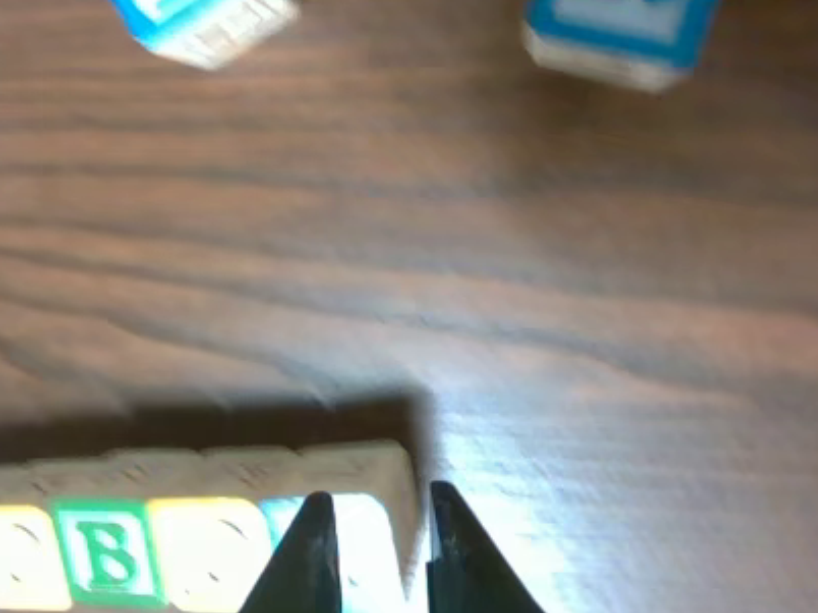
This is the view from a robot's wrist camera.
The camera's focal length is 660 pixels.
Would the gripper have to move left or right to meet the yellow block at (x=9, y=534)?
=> Left.
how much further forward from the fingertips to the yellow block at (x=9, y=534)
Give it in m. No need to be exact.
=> ~0.06 m.
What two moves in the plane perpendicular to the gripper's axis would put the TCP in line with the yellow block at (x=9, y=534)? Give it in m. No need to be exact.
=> Left by 0.10 m / down by 0.06 m.
